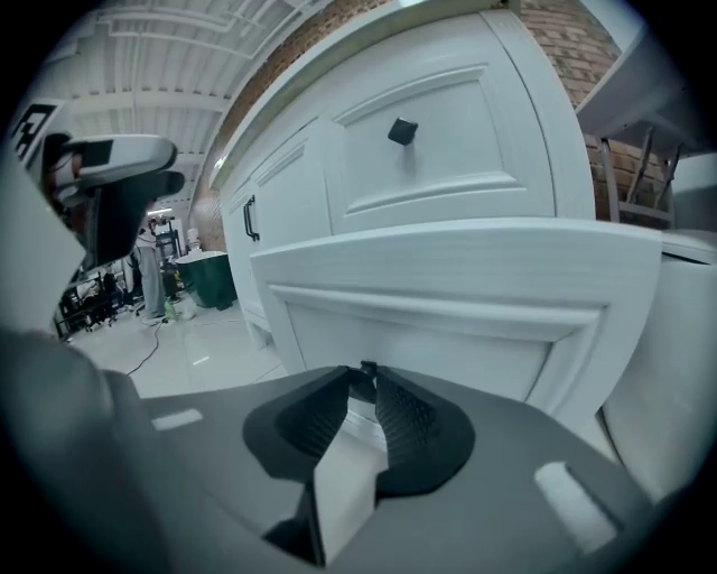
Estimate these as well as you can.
- more distant: the spot at 326,235 or the spot at 208,299: spot at 208,299
- the spot at 478,156 depth estimate (inches): 5
- proximity winner the spot at 465,200 vs the spot at 244,240: spot at 465,200
